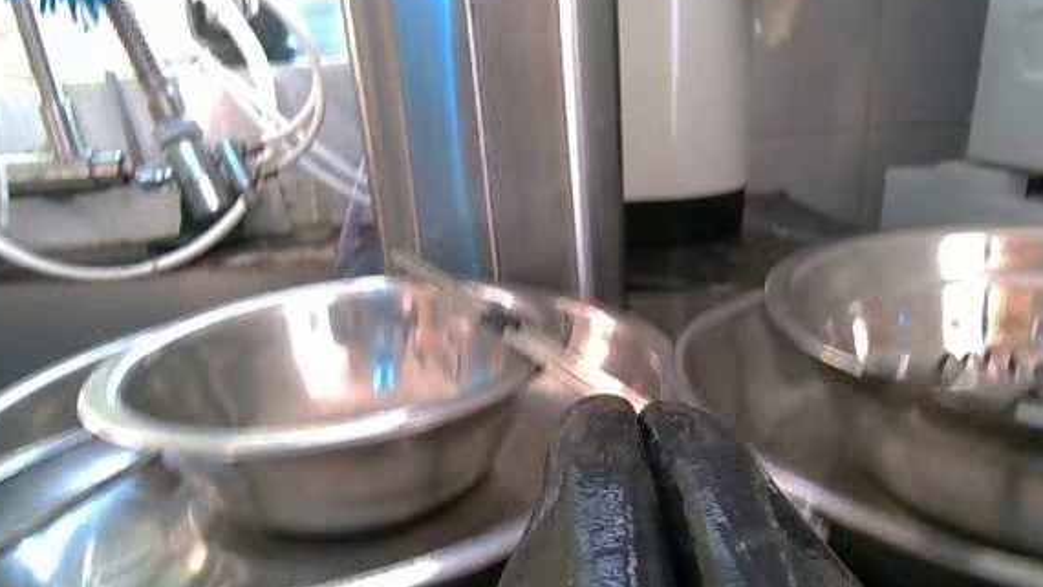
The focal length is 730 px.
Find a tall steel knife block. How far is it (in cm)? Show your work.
Position in the image: (480, 44)
Endpoints: (365, 127), (619, 120)
Span in pixels = √((619 - 365)² + (127 - 120)²) = 254 px
Physical span ≈ 10.5 cm
Distance = focal length · physical span / span in pixels = 730 · 10.5 / 254 = 30.2 cm
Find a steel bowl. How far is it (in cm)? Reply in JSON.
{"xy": [343, 406], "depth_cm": 22.7}
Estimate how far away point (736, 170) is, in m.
0.490
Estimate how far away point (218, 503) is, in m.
0.185
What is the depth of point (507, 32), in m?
0.276
